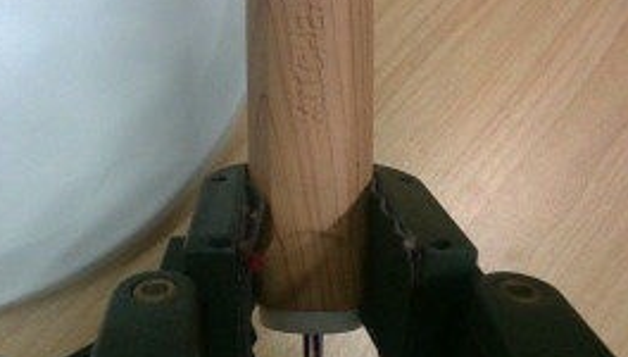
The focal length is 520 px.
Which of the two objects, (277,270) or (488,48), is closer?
(277,270)

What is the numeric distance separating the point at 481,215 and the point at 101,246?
0.116 m

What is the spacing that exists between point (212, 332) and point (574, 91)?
0.159 m

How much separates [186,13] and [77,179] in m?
0.058

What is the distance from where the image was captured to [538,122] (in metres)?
0.180

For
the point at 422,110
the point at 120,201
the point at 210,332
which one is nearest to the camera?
the point at 210,332

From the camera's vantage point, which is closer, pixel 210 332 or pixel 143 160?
pixel 210 332

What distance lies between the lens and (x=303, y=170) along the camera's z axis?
0.303 feet

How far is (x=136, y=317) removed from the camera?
64mm

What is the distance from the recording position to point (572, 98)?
0.184 metres

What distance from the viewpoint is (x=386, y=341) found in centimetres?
8.6

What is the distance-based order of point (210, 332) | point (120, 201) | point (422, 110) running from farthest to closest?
point (422, 110)
point (120, 201)
point (210, 332)

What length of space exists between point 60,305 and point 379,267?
98 millimetres

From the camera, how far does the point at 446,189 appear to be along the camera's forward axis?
0.169 meters

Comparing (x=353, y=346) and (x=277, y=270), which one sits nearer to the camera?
(x=277, y=270)

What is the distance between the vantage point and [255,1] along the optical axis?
93 mm

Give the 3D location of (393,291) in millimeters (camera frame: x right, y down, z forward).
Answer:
(12, 18, 83)

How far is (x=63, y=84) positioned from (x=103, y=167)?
0.088 feet

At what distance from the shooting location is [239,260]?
75 millimetres

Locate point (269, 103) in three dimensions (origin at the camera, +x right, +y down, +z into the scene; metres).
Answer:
(-0.008, -0.013, 0.093)

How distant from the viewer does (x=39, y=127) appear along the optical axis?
13.7 centimetres

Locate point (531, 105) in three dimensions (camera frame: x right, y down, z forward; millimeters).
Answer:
(72, -24, 181)
